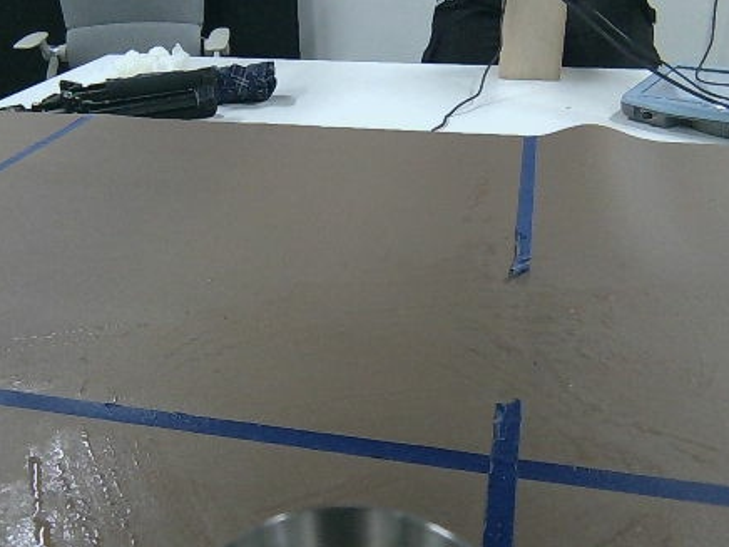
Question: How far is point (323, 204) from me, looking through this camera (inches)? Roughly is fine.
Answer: Estimated at 21 inches.

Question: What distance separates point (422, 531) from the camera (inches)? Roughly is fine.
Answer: It's 5 inches away.

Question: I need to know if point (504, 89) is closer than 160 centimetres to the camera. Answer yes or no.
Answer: yes

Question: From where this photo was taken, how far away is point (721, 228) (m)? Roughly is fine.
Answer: Looks like 0.48 metres.

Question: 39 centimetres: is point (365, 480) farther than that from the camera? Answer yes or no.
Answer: no

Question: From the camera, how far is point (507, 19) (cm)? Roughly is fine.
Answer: Its depth is about 117 centimetres.

